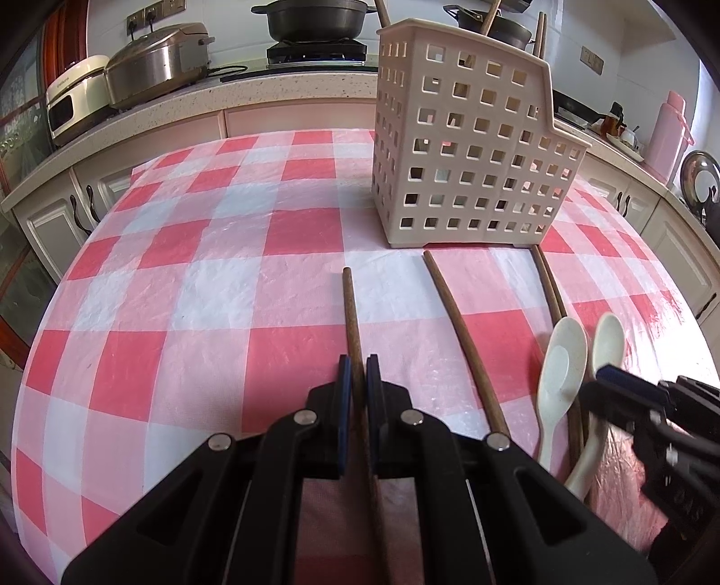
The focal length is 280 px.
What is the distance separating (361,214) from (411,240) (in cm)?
5.4

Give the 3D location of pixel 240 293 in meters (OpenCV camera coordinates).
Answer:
(-0.074, -0.002, 0.161)

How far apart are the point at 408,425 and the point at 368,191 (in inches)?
8.58

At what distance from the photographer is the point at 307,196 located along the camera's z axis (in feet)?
0.774

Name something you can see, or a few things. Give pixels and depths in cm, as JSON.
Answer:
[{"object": "tablecloth", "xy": [180, 292], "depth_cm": 15.9}, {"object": "basket", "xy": [468, 148], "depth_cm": 13.6}]

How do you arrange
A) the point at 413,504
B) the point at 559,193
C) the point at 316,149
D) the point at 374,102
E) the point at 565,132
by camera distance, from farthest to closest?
the point at 374,102 → the point at 316,149 → the point at 559,193 → the point at 565,132 → the point at 413,504

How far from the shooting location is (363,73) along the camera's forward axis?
31.5 centimetres

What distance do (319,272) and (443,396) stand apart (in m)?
0.105

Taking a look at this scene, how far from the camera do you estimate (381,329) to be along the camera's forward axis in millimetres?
150

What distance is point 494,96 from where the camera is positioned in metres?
0.109

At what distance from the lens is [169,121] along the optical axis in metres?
0.297

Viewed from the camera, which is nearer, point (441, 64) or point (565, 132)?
point (441, 64)

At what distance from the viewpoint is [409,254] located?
191mm

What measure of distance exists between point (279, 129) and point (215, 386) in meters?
0.404

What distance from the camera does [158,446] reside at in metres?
0.096

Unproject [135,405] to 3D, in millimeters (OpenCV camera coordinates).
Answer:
(-123, 60, 107)

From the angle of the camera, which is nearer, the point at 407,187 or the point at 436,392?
the point at 436,392

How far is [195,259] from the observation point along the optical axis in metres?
0.179
